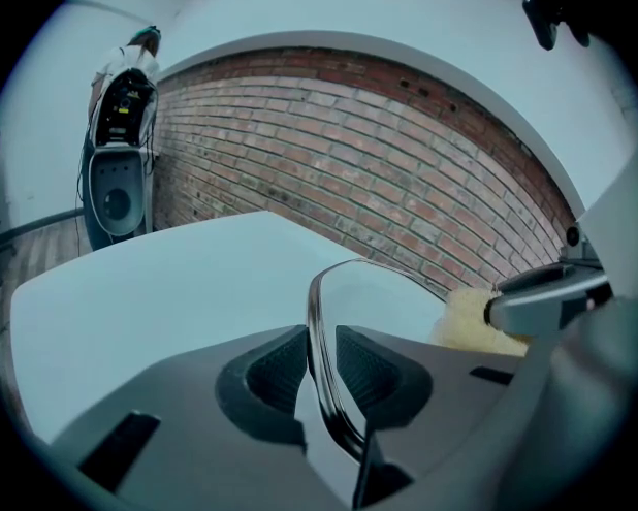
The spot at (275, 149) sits 21.0 inches from the camera.
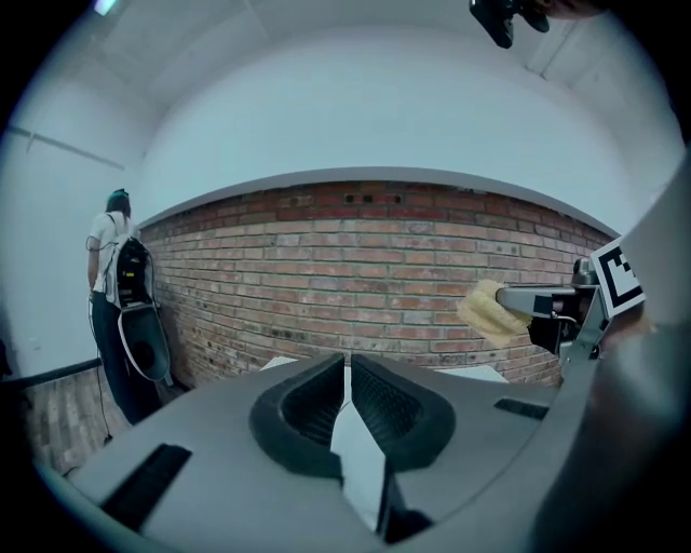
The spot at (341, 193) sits 24.5 inches from the camera.
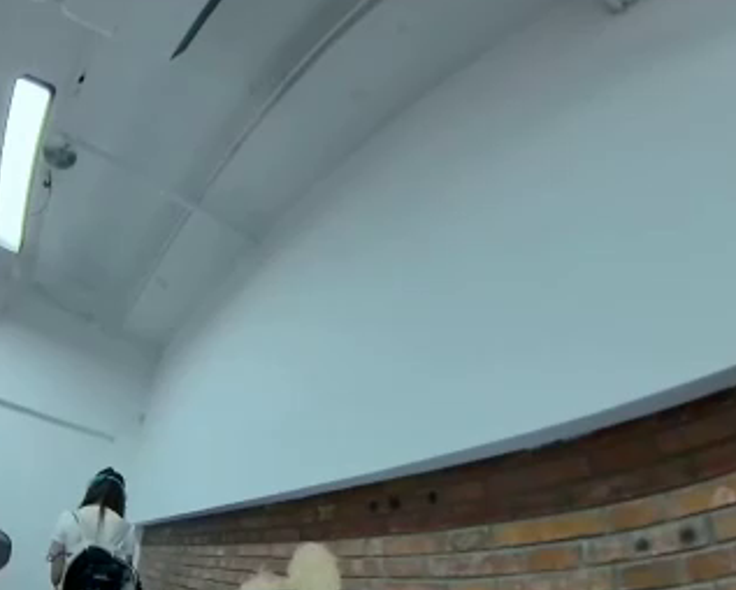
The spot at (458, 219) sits 41.5 inches from the camera.
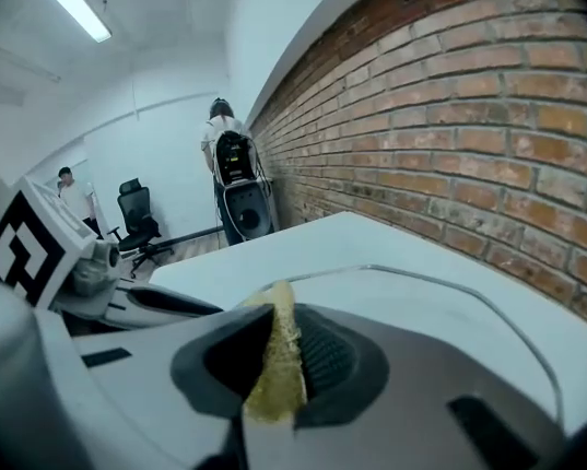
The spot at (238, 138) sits 42.4 inches from the camera.
